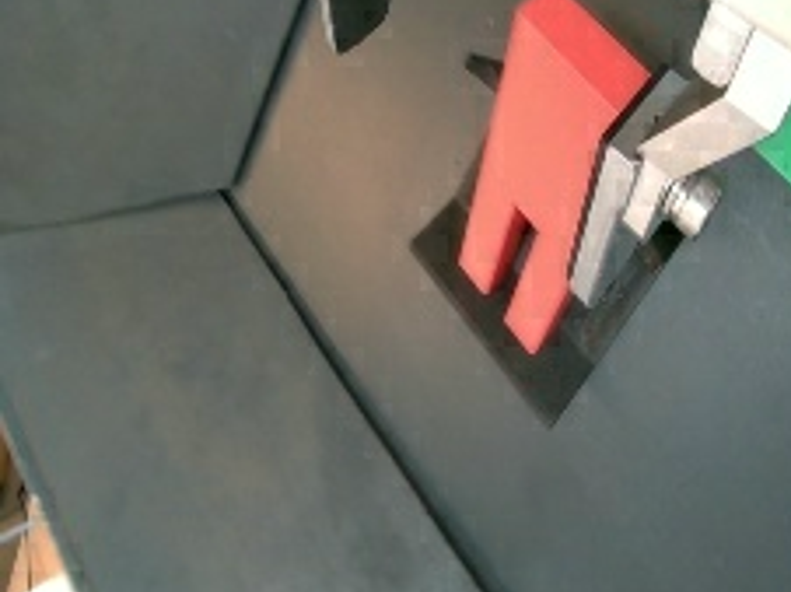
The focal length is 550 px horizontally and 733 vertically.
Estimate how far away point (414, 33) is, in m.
0.374
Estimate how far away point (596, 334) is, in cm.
32.2
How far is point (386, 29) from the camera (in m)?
0.385
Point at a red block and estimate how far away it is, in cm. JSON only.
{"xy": [565, 89], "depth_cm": 21.6}
